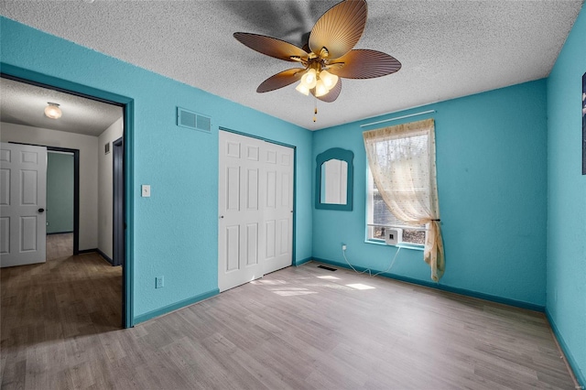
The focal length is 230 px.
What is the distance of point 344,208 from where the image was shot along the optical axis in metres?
4.00

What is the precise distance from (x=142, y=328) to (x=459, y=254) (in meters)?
3.60

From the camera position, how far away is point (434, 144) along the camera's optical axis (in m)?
3.08

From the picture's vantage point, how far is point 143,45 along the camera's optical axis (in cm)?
193

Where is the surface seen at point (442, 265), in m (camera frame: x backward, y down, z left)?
(-2.98, 0.90, -1.91)

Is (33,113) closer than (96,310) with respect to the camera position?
No

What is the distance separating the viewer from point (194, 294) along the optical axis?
2.69 metres

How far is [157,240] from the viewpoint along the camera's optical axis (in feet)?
7.88

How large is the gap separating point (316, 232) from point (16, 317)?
3823 millimetres

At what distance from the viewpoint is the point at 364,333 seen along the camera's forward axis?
2.11 m

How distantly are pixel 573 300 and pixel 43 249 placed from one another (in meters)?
6.87

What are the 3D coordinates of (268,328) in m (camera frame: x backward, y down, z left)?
(-2.19, 1.24, 0.23)

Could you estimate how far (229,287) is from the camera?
3.08m

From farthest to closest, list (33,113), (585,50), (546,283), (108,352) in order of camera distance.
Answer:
(33,113) → (546,283) → (108,352) → (585,50)

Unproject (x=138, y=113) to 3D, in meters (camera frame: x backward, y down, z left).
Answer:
(-2.28, -0.79, 1.50)

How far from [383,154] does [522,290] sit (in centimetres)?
222

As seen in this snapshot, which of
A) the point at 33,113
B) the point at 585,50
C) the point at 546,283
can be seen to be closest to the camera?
the point at 585,50

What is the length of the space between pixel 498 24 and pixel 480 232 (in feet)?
7.12

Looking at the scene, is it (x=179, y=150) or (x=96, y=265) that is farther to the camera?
(x=96, y=265)

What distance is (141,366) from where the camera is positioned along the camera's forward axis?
1.69 metres

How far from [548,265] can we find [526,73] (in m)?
1.96

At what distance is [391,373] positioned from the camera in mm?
1633
